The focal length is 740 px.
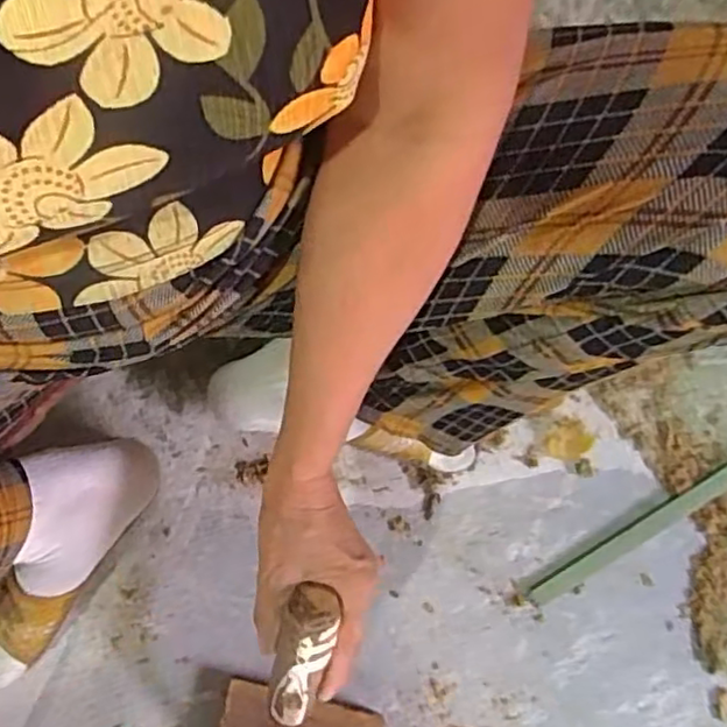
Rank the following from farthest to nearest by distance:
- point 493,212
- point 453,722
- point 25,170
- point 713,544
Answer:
point 713,544, point 453,722, point 493,212, point 25,170

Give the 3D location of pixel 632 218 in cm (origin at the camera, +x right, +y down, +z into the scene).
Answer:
(12.1, -6.5, 36.7)

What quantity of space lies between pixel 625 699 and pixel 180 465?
1.346 feet

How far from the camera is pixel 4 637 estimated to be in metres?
0.514

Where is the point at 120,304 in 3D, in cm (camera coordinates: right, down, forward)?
(-11.3, -2.6, 32.9)

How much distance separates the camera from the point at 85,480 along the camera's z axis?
1.587 feet

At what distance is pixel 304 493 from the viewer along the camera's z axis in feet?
1.411

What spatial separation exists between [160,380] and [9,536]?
0.722 feet

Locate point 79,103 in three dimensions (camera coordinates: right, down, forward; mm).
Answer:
(-90, -80, 227)

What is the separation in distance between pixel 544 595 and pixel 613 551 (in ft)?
0.235

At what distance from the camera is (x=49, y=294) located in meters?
0.313

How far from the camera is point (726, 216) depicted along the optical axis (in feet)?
1.168

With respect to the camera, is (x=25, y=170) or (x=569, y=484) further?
(x=569, y=484)

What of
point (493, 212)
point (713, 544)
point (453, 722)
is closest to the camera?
point (493, 212)

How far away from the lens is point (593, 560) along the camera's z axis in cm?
63.8

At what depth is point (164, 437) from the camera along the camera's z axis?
618 millimetres

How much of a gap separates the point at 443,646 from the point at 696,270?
0.371 meters

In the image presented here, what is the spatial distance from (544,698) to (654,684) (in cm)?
9.0

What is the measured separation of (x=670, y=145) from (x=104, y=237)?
10.11 inches

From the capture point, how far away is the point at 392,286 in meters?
0.376

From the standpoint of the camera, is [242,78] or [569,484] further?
[569,484]

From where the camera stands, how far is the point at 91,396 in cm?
61.8

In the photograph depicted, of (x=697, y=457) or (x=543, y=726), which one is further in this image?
(x=697, y=457)
